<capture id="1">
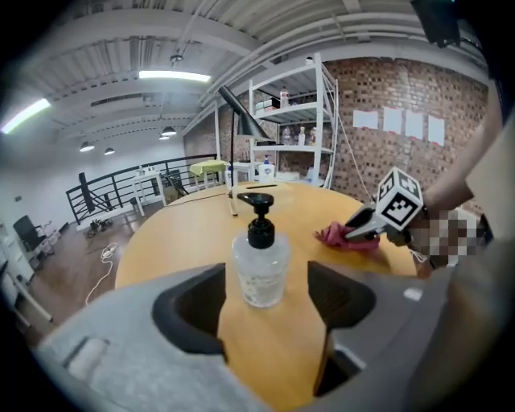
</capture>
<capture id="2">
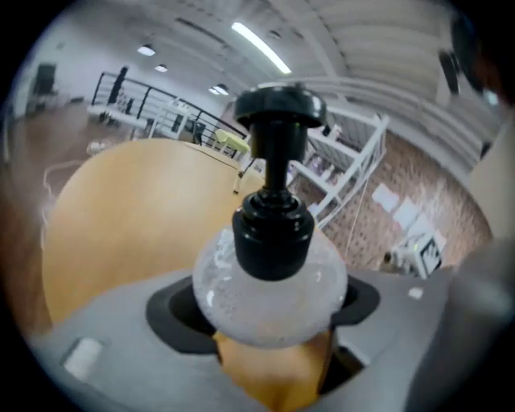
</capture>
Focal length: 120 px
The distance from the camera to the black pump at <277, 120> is 4.6 centimetres.
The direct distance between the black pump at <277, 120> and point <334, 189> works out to 115.3 centimetres.
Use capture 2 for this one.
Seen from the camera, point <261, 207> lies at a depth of 6.0 centimetres.
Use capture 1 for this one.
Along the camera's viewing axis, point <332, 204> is 48.9 centimetres out.
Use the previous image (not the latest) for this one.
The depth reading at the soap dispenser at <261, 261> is 11.3 centimetres.
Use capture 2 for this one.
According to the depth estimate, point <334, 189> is 100.0 centimetres from the camera.
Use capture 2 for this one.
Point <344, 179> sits 95.1 centimetres from the camera.
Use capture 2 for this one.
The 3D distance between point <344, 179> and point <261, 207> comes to 116.9 centimetres.
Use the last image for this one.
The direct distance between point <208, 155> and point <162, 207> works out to 42.9 centimetres.
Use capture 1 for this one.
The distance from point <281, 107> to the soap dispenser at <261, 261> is 152.1 centimetres.
